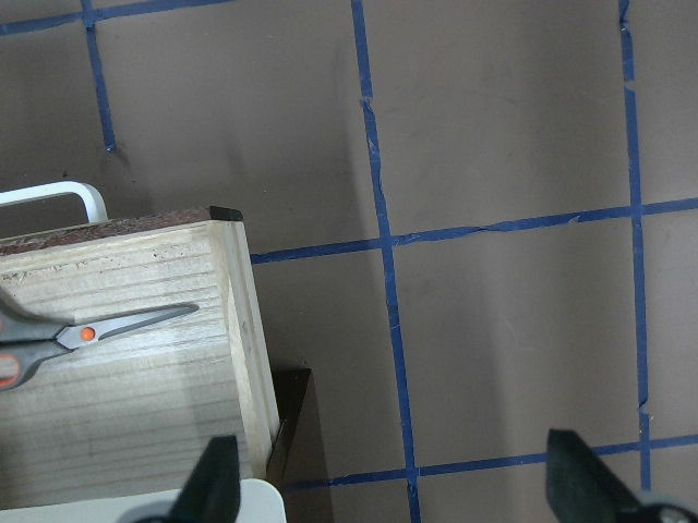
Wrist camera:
farther from camera: the spot at (220, 458) or the spot at (248, 28)?
spot at (248, 28)

farther from camera: the spot at (181, 231) or the spot at (121, 108)?
spot at (121, 108)

how far between the spot at (653, 282) and the spot at (121, 108)
(Unit: millimeters) A rough figure will do.
524

Estimate how far from the lens the spot at (442, 119) is. (Unit: millimeters) A rough figure will do.
461

Between the spot at (442, 119) and the spot at (220, 458), how far is it, in millimeters? A rough figure will do.
394

The spot at (445, 439) to the spot at (248, 28), how far, in millimeters? A rough figure will do.
433

